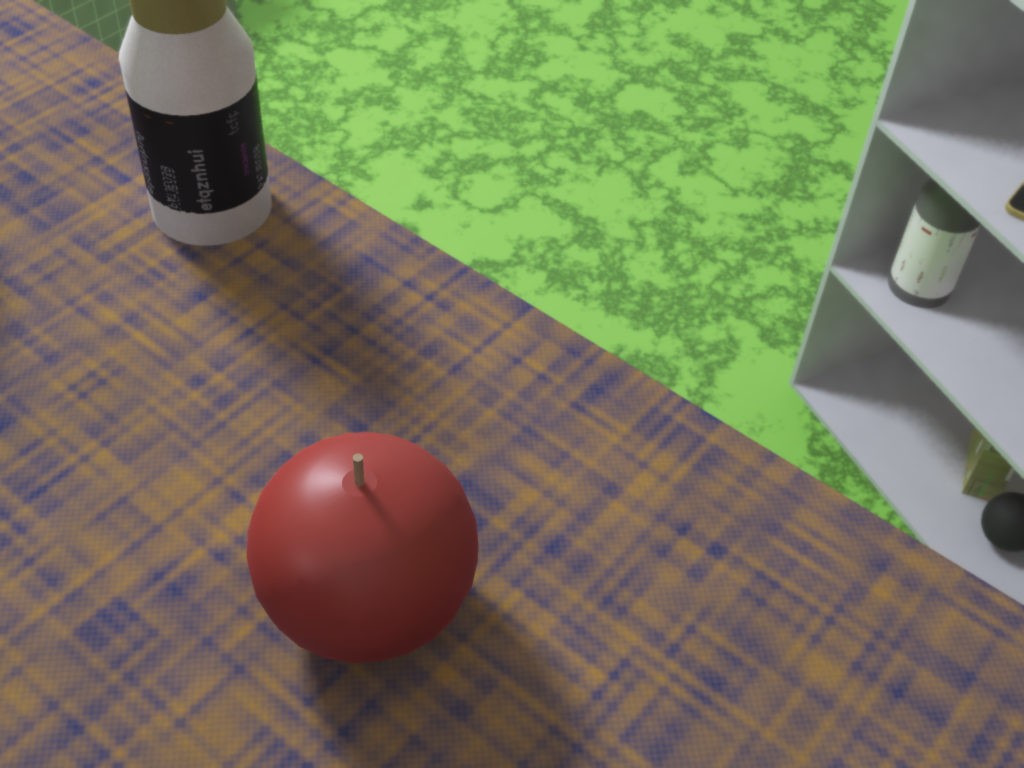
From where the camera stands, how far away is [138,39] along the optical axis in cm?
40.7

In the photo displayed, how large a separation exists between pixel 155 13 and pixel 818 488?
25.4cm

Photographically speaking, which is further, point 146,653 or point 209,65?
point 209,65

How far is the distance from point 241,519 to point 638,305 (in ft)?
4.228

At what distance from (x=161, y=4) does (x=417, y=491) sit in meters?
0.181

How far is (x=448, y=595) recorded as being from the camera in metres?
0.327

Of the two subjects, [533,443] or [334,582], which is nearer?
[334,582]

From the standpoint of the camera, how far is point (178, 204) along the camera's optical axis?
446mm

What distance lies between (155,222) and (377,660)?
0.686ft

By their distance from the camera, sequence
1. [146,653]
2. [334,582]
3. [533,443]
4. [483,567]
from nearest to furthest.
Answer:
1. [334,582]
2. [146,653]
3. [483,567]
4. [533,443]

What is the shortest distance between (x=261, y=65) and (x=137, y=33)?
160.4 centimetres

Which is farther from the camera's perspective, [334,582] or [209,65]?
[209,65]

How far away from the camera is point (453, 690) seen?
1.139 ft

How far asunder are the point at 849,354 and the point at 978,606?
1227mm

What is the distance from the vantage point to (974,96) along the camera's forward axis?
1293mm

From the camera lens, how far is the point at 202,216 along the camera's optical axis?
1.473ft

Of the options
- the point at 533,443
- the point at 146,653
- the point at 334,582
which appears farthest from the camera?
the point at 533,443

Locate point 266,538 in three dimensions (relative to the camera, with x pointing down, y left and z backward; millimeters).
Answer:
(39, 62, -322)

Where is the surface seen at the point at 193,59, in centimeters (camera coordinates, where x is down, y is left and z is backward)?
(-10.3, 10.1, -40.7)

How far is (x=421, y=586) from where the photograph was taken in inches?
12.55

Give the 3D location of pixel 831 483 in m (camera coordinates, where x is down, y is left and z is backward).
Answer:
(0.114, -0.365, -1.462)

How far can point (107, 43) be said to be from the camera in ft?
5.995

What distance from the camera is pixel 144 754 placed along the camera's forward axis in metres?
0.331
